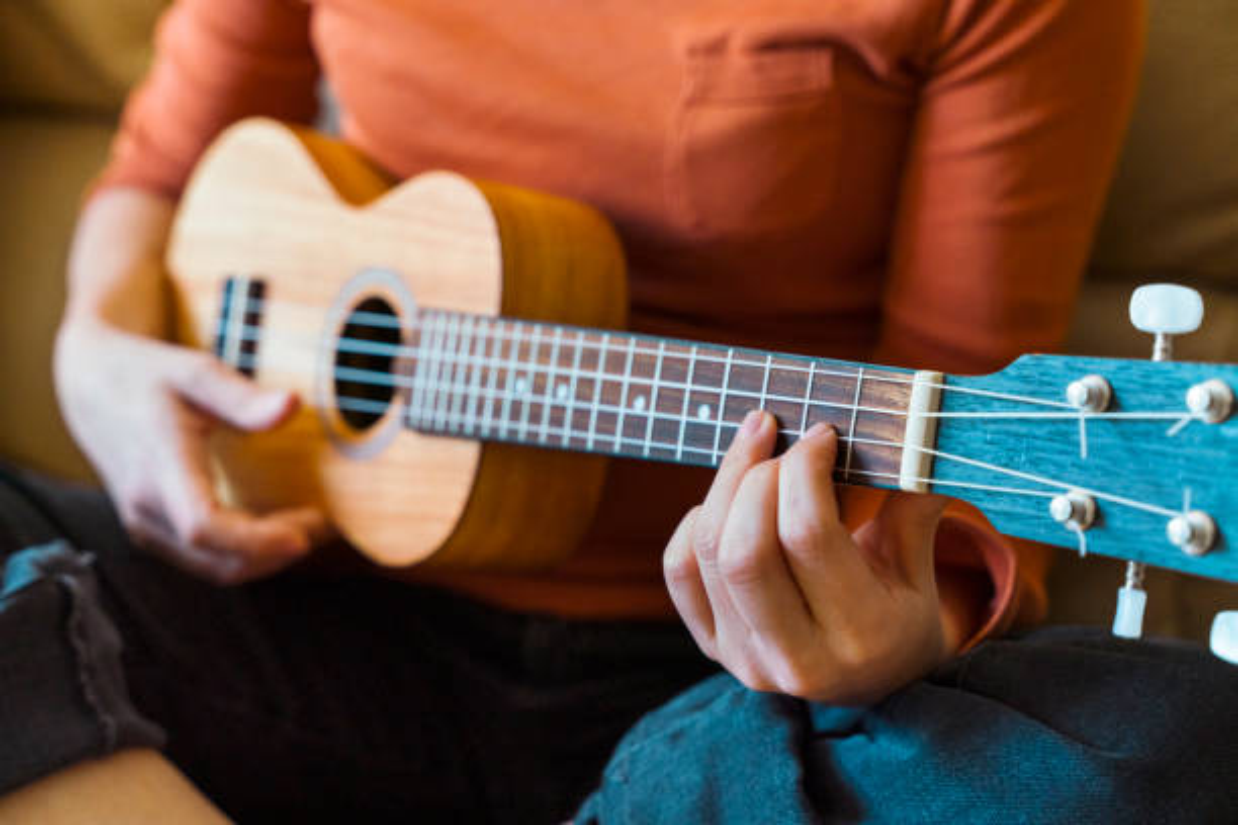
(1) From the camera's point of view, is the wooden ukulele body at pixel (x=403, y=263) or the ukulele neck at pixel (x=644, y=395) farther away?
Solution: wooden ukulele body
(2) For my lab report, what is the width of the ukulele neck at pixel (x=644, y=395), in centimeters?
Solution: 4.1
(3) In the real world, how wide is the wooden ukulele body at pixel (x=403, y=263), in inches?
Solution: 8.5
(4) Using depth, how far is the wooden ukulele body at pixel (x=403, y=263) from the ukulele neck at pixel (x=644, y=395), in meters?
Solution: 0.153
